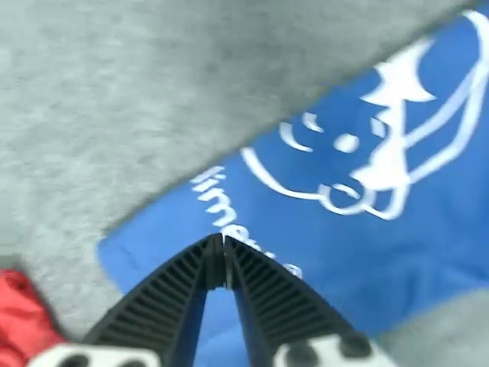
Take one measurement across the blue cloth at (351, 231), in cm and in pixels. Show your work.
Physical span ≈ 14.7 cm
Edge pixels: (287, 121), (402, 320)
Span in pixels = √((402 - 287)² + (320 - 121)²) = 230 px
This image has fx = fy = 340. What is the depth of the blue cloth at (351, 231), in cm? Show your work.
Distance from the camera = focal length · physical span / span in pixels = 340 · 14.7 / 230 = 21.7 cm
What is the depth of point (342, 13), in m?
0.191
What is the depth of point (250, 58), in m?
0.198
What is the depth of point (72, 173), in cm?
21.7
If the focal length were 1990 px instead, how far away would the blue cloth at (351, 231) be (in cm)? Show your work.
Distance from the camera = focal length · physical span / span in pixels = 1990 · 14.7 / 230 = 127.2 cm
